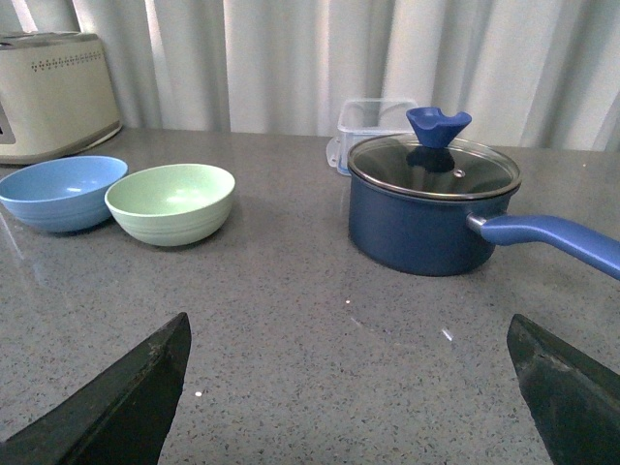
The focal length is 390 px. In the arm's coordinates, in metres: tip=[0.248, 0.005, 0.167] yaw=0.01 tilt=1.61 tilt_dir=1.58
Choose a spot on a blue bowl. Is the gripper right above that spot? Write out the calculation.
Blue bowl: at (50, 208)
Going straight down, the gripper lands: below the image
Offset right in the image: about -0.282 m
Offset up in the image: about 0.286 m
Image right, in the arm's axes = (cos(yaw), sin(yaw)) = (cos(0.01), sin(0.01)) = (1.000, 0.010)
Image up, in the arm's axes = (-sin(yaw), cos(yaw)) = (-0.010, 1.000)
Move = offset right * image right + offset up * image up = -0.282 * (1.000, 0.010) + 0.286 * (-0.010, 1.000) = (-0.285, 0.283) m
New position = tip + move = (0.248, 0.005) + (-0.285, 0.283) = (-0.037, 0.288) m
Length of the move = sqrt((-0.285)^2 + 0.283^2) = 0.402 m
Lined up (within 0.02 m)? 0.402 >= 0.02, so no
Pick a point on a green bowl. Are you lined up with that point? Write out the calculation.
Green bowl: at (167, 205)
Going straight down, the gripper lands: below the image
Offset right in the image: about -0.189 m
Offset up in the image: about 0.359 m
Image right, in the arm's axes = (cos(yaw), sin(yaw)) = (cos(0.01), sin(0.01)) = (1.000, 0.010)
Image up, in the arm's axes = (-sin(yaw), cos(yaw)) = (-0.010, 1.000)
Move = offset right * image right + offset up * image up = -0.189 * (1.000, 0.010) + 0.359 * (-0.010, 1.000) = (-0.193, 0.357) m
New position = tip + move = (0.248, 0.005) + (-0.193, 0.357) = (0.055, 0.362) m
Length of the move = sqrt((-0.193)^2 + 0.357^2) = 0.406 m
Lined up (within 0.02 m)? 0.406 >= 0.02, so no
